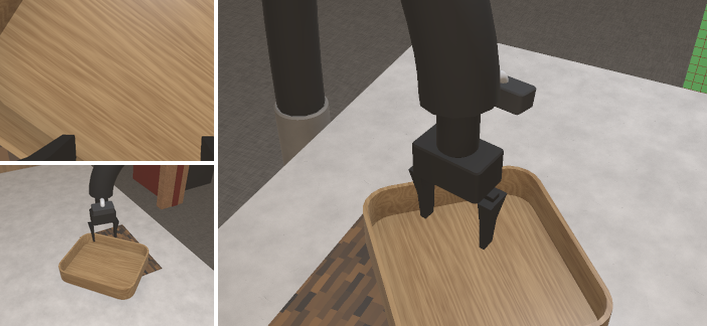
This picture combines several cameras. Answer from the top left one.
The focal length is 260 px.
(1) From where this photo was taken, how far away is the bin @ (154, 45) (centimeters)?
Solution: Depth: 25 centimeters.
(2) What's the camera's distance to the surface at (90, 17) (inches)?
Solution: It's roughly 10 inches from the lens.
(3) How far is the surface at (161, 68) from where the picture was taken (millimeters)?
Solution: It's roughly 252 millimeters from the lens.
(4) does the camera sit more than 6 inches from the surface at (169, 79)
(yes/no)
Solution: yes
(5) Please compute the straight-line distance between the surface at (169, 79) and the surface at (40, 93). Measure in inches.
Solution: 5 inches
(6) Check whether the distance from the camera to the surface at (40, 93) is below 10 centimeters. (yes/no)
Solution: no
